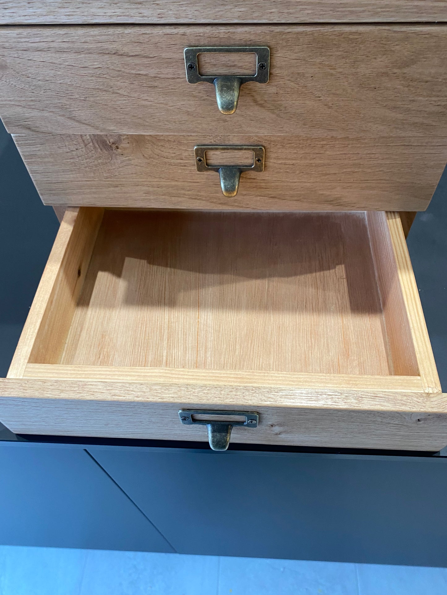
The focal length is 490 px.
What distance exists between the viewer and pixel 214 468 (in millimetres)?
612

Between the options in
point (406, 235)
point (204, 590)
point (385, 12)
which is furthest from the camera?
point (204, 590)

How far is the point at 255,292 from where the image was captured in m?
0.70

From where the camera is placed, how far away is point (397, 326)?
1.93 feet

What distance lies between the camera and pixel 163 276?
72cm

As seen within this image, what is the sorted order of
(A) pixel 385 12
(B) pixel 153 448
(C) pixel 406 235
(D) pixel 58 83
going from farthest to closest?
1. (C) pixel 406 235
2. (B) pixel 153 448
3. (D) pixel 58 83
4. (A) pixel 385 12

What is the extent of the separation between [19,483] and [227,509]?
307 millimetres

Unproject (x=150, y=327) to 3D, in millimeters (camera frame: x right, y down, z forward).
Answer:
(-100, 40, 664)

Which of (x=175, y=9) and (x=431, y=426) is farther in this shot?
(x=431, y=426)

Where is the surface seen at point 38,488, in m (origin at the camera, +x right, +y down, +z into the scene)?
(-0.27, 0.28, 0.72)

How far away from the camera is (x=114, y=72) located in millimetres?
436

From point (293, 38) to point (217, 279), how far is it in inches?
14.5

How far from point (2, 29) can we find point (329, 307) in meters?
0.49

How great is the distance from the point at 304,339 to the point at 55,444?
13.1 inches

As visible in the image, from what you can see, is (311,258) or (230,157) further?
(311,258)

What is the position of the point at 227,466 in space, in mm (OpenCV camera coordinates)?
(5, 210, 605)

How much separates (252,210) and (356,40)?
0.24 m

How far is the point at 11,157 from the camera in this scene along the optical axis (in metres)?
0.80

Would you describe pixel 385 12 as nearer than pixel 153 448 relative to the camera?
Yes

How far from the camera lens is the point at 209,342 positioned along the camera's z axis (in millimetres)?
648

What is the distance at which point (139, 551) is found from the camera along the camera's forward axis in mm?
978

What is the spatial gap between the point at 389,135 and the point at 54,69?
0.32 metres

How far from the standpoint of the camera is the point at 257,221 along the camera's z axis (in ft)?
2.54
